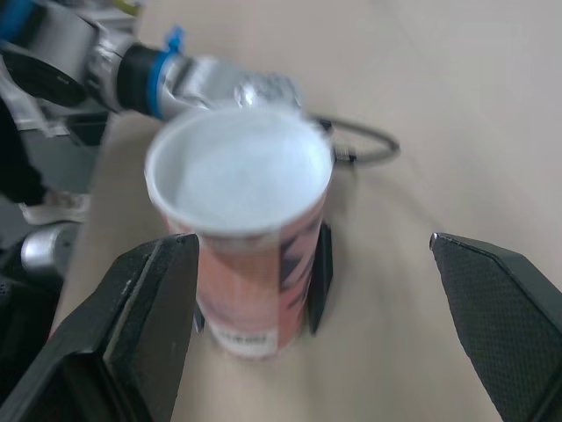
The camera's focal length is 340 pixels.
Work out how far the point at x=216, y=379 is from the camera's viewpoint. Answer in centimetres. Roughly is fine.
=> approximately 21 centimetres
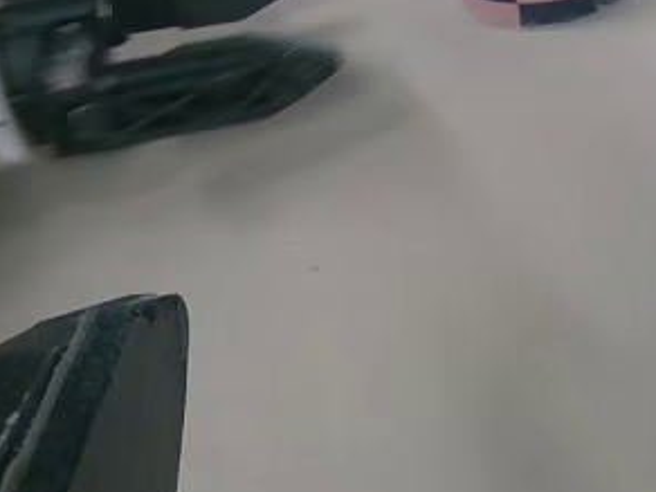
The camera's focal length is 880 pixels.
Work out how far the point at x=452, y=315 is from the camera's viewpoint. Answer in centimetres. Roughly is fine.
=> approximately 21 centimetres
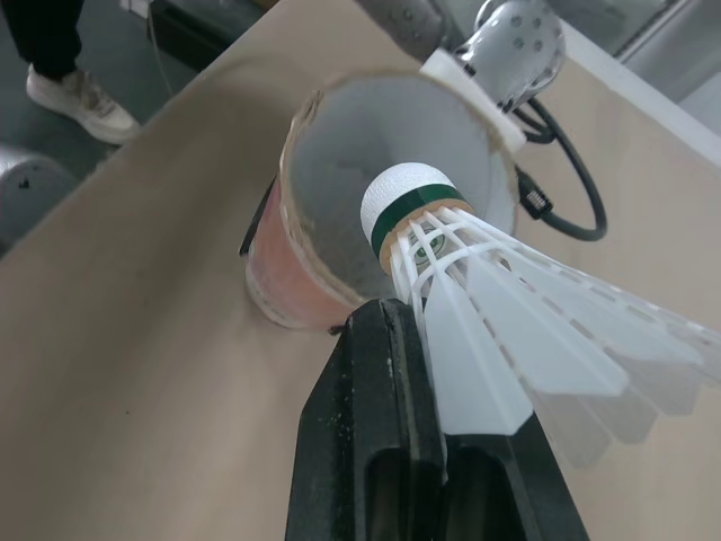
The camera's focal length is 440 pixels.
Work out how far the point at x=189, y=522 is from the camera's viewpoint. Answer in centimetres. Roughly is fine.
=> approximately 18 centimetres
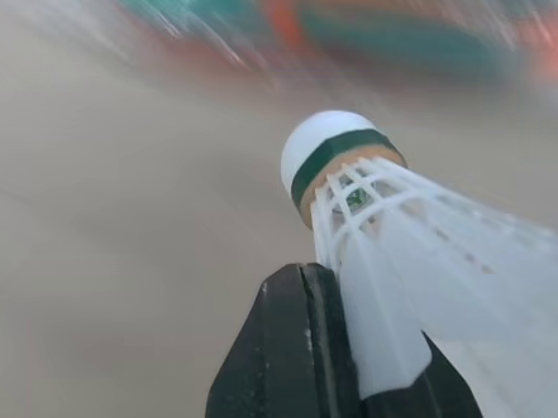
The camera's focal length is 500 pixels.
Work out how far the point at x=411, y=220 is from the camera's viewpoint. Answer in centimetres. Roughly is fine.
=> approximately 10 centimetres
